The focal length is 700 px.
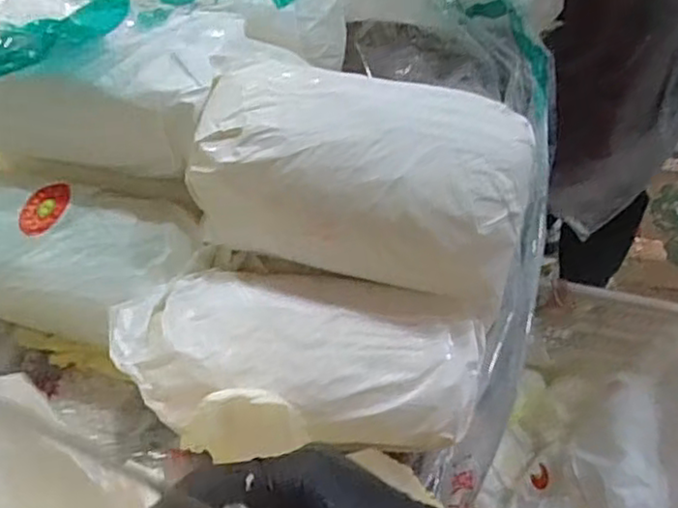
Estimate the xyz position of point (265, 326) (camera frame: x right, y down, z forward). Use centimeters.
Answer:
(-4.7, 4.6, 44.4)

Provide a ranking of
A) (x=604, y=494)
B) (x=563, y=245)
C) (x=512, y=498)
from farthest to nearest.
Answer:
(x=563, y=245)
(x=512, y=498)
(x=604, y=494)

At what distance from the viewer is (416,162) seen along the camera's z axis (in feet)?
1.341

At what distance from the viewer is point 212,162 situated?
1.396ft

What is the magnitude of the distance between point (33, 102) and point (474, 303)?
0.326 metres

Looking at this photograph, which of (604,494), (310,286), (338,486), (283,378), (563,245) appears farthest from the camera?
(563,245)

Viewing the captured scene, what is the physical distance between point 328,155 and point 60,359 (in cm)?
28.0

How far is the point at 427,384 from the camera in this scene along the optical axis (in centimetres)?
43.9

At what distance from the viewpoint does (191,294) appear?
45.4cm

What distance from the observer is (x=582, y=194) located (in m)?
1.006

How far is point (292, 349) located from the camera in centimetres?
44.1

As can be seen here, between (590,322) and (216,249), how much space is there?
1.014 meters

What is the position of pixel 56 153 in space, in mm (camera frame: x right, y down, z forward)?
(-207, -74, 511)

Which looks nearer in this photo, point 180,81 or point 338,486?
point 338,486

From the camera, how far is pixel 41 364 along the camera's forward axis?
1.766 feet

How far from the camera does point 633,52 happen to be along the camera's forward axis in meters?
0.847

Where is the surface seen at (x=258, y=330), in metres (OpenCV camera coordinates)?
(-0.051, 0.049, 0.442)

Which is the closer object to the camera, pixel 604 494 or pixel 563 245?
pixel 604 494

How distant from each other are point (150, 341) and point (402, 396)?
0.528 ft

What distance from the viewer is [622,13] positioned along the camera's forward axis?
2.713ft

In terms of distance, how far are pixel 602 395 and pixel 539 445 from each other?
0.146 m

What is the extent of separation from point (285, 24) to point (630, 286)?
124.7cm
